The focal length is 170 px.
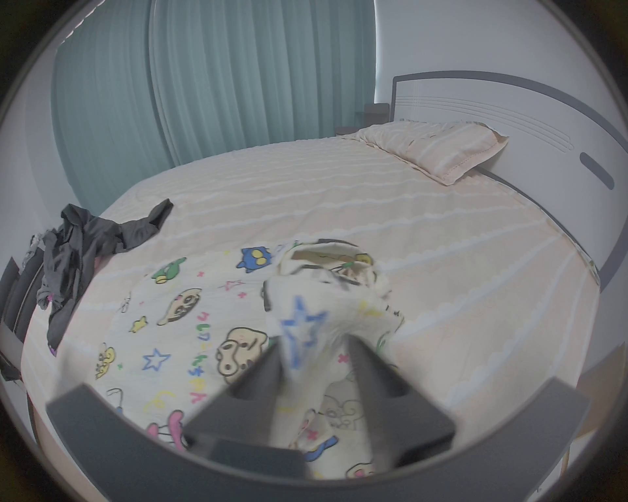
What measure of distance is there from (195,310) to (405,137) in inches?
31.37

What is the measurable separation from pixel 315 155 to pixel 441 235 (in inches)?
22.03

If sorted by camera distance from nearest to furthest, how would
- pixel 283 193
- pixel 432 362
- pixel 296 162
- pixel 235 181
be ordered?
1. pixel 432 362
2. pixel 283 193
3. pixel 235 181
4. pixel 296 162

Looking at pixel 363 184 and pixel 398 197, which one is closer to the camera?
pixel 398 197

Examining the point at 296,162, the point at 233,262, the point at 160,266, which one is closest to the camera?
the point at 233,262

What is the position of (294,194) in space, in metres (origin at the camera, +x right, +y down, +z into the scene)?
(-0.040, -0.120, 0.348)

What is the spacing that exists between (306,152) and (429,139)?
0.49m

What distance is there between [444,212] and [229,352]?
0.39 meters

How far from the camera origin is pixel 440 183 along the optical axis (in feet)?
1.26

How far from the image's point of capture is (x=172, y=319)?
0.12 m

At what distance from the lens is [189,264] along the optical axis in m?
0.18

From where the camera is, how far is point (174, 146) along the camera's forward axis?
1.01m

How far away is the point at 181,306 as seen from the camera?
135 millimetres

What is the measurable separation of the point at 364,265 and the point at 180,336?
0.16 meters

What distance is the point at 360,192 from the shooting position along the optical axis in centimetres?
34.1

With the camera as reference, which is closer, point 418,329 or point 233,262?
point 418,329

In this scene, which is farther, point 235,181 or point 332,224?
point 235,181

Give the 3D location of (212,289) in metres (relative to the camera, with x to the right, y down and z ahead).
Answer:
(-0.101, 0.038, 0.152)

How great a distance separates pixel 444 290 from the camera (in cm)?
16.3

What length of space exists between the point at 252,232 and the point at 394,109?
1.33 meters

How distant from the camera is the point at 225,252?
19.6cm

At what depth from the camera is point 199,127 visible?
1000mm

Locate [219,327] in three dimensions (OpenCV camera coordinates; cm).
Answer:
(-7.6, 6.3, 12.1)
